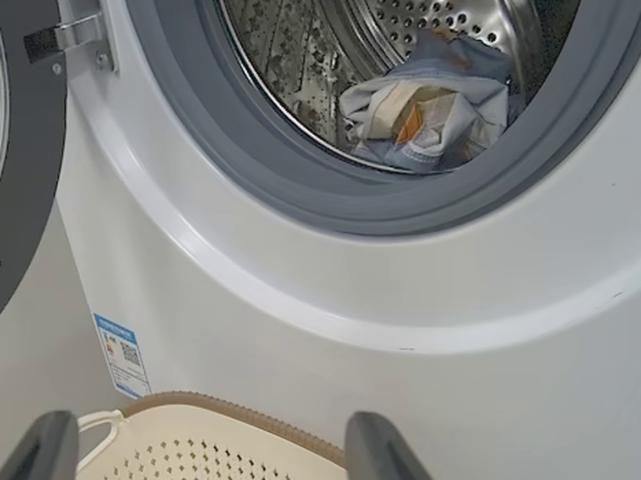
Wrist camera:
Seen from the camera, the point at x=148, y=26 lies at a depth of 46.1 centimetres.
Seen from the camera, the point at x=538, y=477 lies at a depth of 43.1 centimetres.
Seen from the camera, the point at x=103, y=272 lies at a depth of 60.8 centimetres.
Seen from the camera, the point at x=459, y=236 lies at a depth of 41.1 centimetres.
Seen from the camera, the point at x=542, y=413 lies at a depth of 40.9 centimetres.
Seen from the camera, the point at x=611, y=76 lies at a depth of 32.7 centimetres.
